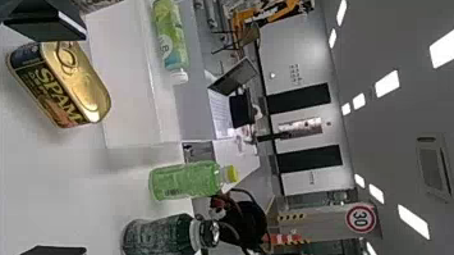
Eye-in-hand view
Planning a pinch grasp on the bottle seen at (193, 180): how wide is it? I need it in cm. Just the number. 5.9
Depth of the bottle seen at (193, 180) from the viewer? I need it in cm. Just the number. 47.9
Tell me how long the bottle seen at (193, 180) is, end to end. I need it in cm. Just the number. 15.7
